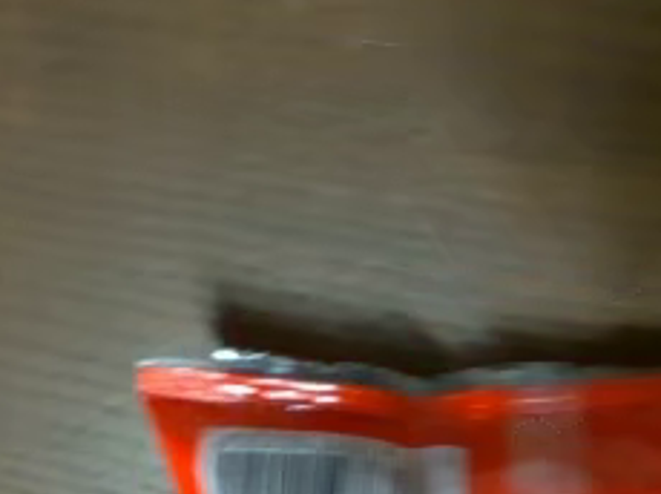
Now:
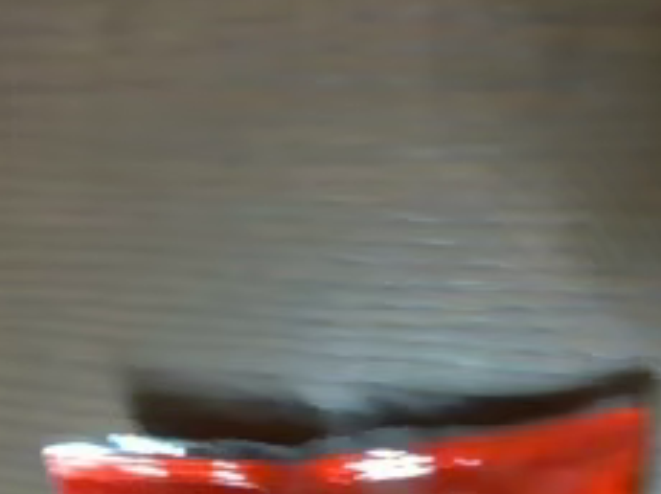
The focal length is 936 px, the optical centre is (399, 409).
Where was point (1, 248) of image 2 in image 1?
[77, 199]
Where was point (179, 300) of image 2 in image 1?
[289, 280]
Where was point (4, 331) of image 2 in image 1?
[69, 294]
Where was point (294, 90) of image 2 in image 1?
[457, 63]
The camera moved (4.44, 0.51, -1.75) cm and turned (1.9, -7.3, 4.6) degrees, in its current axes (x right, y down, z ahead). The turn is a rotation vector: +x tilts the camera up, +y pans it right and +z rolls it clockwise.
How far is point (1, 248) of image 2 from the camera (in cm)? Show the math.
In image 1: (77, 199)
Lens distortion: small
Without the rotation = (77, 199) rotated by (-1.9, 7.3, -4.6) degrees = (193, 259)
Disparity in x = 193 − 1 = 192 px
Pixels from centre = 193 − 399 = -206 px
Depth = (focal length × move right − pixels from centre × move ahead) ÷ disparity = (936 × 4.44 − (-206) × (-1.75)) ÷ 192 = (4155.84 − 360.5) ÷ 192 = 3795.34 ÷ 192 = 19.8 cm
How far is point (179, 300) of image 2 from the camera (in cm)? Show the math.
In image 1: (289, 280)
Lens distortion: small
Without the rotation = (289, 280) rotated by (-1.9, 7.3, -4.6) degrees = (400, 317)
Disparity in x = 400 − 179 = 221 px
Pixels from centre = 400 − 399 = 1 px
Depth = (focal length × move right − pixels from centre × move ahead) ÷ disparity = (936 × 4.44 − 1 × (-1.75)) ÷ 221 = (4155.84 − (-1.75)) ÷ 221 = 4157.59 ÷ 221 = 18.8 cm
